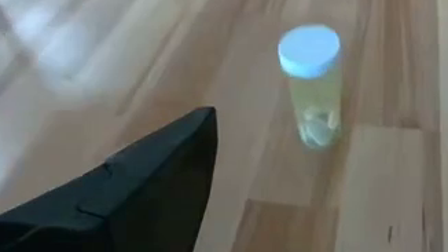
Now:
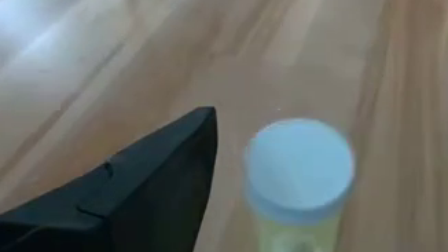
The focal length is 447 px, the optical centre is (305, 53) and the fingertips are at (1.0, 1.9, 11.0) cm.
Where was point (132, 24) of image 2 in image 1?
[183, 6]
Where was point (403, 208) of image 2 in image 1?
[387, 91]
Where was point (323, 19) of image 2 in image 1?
out of view
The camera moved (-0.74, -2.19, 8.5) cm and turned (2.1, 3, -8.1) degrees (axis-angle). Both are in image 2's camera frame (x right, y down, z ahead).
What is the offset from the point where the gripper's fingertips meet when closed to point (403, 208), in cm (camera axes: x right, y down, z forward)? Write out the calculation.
Match in image 1: (387, 91)
Lens distortion: small
Without the rotation = (387, 91) rotated by (-2.1, -3, 8.1) degrees = (356, 117)
Parallax in y = 117 - 208 = -91 px
Pixels from centre = 117 - 53 = 64 px
Depth = (focal length * move down - pixels from centre * move ahead) / parallax = (447 * (-2.19) - 64 * 8.5) / (-91) = (-978.93 - 544) / (-91) = -1522.93 / (-91) = 16.7 cm
Right of the camera = (x - centre x) * depth / focal length = (403 - 305) * 16.7 / 447 = 3.7 cm
Down from the camera = (y - centre y) * depth / focal length = (208 - 53) * 16.7 / 447 = 5.8 cm
Offset = (right, down, depth) - fingertips = (3.7, 5.8, 16.7) - (1.0, 1.9, 11.0) = (2.7, 3.9, 5.7) cm
If I closed now, would that point be between the fingertips? no
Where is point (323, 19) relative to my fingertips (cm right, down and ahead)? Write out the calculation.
Match in image 1: out of view, so can't triangulate
Depth: about 25.3 cm
Right of the camera = (x - centre x) * depth / focal length = (323 - 305) * 25.3 / 447 = 1.0 cm
Down from the camera = (y - centre y) * depth / focal length = (19 - 53) * 25.3 / 447 = -1.9 cm
Offset = (right, down, depth) - fingertips = (1.0, -1.9, 25.3) - (1.0, 1.9, 11.0) = (0.0, -3.8, 14.3) cm
If I closed now, would that point be between the fingertips? no
